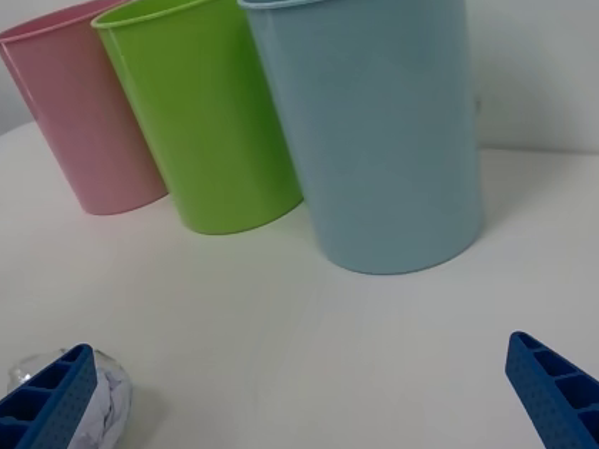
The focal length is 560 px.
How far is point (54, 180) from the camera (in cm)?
82.3
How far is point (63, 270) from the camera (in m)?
0.588
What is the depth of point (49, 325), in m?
0.507
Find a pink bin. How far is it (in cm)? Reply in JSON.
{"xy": [69, 83], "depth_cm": 58.8}
